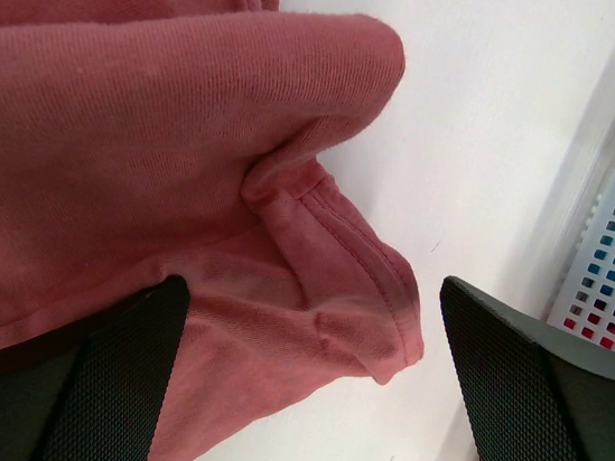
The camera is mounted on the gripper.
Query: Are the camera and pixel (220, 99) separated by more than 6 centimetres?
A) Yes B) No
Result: A
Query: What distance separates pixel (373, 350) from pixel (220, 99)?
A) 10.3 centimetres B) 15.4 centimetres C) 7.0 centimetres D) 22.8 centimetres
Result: A
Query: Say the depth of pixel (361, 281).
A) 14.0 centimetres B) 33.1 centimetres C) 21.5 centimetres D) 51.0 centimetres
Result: A
